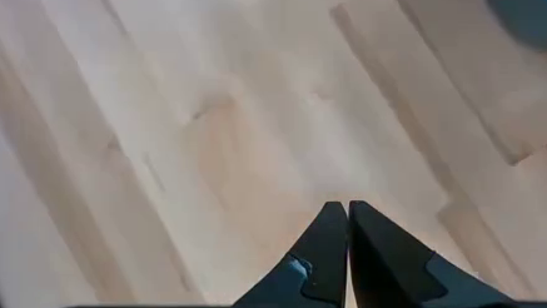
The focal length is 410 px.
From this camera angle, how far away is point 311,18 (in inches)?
11.11

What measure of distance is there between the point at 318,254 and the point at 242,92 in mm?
228

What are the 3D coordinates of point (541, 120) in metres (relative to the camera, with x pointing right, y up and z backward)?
(0.172, 0.021, -0.244)

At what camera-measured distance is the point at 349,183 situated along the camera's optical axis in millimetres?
270

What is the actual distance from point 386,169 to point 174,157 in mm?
149

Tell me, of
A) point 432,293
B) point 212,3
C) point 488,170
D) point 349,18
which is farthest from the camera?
point 212,3

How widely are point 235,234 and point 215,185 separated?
1.45 inches

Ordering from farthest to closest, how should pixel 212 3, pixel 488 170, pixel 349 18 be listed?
1. pixel 212 3
2. pixel 349 18
3. pixel 488 170

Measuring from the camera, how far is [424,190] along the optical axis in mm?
259

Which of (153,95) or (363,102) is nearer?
(363,102)

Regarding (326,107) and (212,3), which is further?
(212,3)

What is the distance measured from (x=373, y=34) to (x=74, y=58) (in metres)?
0.223

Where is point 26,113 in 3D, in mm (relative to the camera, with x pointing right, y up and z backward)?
(-186, 31, -328)

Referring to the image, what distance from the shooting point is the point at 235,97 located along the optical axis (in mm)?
291

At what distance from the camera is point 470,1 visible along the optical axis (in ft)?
0.844

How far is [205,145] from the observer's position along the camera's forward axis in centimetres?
29.4

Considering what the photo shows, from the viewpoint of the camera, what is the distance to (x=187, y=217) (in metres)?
0.294

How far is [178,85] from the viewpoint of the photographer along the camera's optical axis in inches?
11.87

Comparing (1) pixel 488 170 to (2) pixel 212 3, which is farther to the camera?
(2) pixel 212 3

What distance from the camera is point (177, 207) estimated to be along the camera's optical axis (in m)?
0.296

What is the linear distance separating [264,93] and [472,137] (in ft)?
0.470

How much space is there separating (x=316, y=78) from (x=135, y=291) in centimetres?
19.7

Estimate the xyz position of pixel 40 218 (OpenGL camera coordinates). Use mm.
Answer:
(-172, -48, -320)
